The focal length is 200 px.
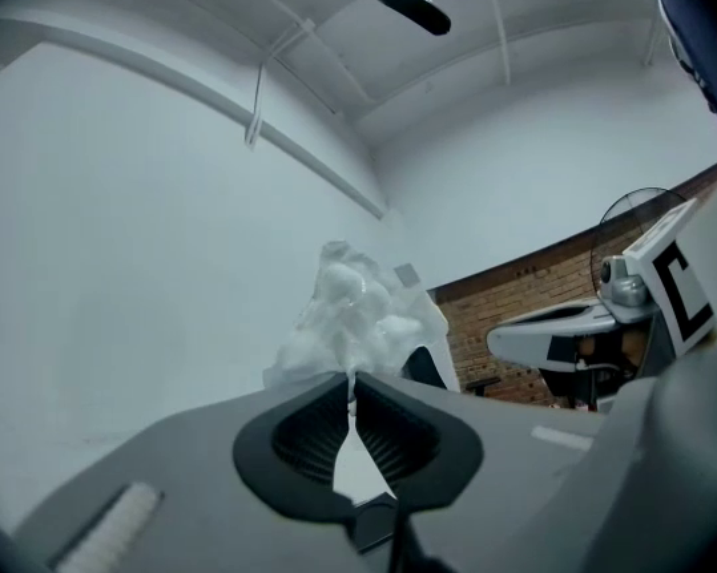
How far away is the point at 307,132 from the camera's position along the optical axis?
3.231 ft

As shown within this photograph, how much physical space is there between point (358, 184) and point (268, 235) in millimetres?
983

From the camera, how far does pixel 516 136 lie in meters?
1.235

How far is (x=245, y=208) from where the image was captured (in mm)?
588

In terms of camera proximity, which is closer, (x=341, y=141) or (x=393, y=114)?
(x=341, y=141)

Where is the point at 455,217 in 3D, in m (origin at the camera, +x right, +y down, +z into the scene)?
(0.834, -0.587, 1.561)

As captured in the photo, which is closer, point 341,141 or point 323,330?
point 323,330

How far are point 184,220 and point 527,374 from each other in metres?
2.214

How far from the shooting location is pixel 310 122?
1045 mm

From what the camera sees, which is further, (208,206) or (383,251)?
(383,251)

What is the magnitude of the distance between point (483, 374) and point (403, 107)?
8.632ft

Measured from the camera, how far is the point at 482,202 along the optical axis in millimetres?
1439

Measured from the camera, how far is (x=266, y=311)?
1.849 ft

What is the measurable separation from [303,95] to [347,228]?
1140mm

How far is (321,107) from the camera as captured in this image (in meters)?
1.298

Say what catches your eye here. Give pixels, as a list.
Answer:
- tissue [359, 319]

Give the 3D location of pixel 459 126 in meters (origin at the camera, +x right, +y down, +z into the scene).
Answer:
(1.003, -1.552, 1.508)

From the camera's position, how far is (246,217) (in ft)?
1.918
